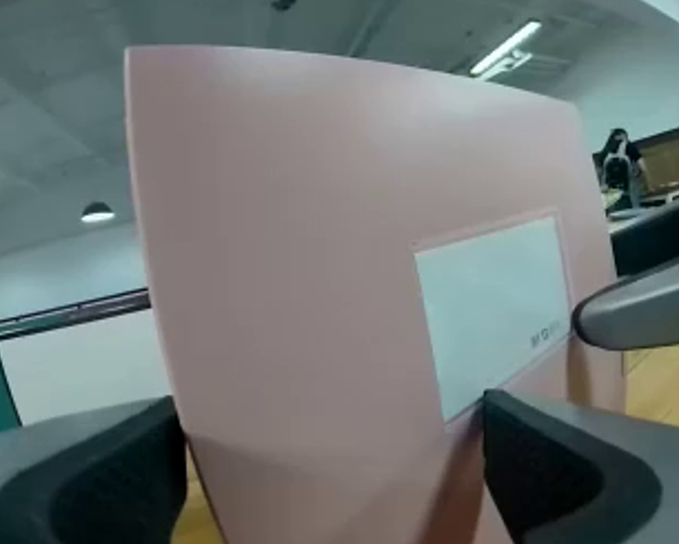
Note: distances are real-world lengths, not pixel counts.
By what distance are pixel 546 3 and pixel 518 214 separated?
4.92m

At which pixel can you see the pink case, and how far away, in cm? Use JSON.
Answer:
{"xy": [313, 269], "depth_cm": 9.6}

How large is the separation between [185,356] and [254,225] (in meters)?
0.04

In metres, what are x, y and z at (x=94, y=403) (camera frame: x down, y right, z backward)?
(0.290, -0.512, -0.596)

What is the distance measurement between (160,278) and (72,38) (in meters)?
3.97

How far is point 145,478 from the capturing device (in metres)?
0.08

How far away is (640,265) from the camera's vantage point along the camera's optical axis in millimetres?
175

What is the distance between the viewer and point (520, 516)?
0.09 m

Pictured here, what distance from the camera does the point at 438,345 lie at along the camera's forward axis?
0.366ft

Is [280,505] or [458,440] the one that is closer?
[280,505]

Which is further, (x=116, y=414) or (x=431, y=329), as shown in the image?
(x=431, y=329)

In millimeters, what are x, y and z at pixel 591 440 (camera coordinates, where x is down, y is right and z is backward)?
(44, 62, -69)

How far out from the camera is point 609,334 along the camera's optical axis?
120 millimetres

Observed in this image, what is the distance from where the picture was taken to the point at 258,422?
8.7 centimetres

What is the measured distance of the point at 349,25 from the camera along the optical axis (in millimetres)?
3274

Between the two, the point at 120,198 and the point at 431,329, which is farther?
the point at 120,198

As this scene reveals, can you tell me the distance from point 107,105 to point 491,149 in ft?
16.38

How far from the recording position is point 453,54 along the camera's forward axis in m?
4.12
